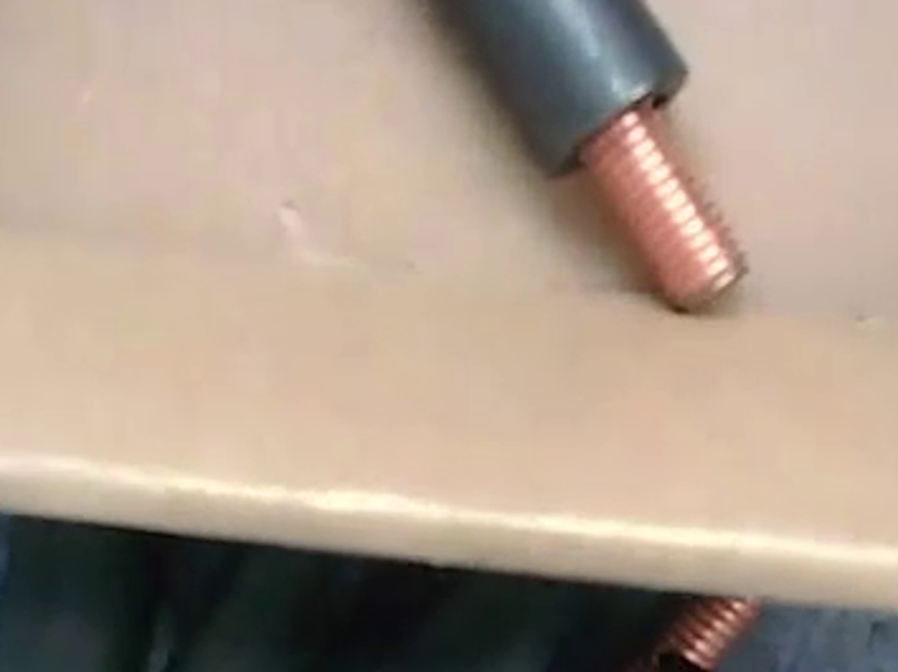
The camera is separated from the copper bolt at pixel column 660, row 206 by 4.5 in.
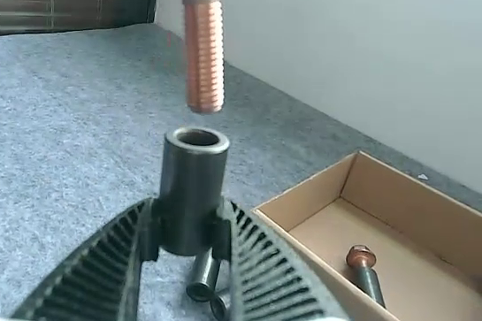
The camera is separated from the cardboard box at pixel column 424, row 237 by 12.9 in.
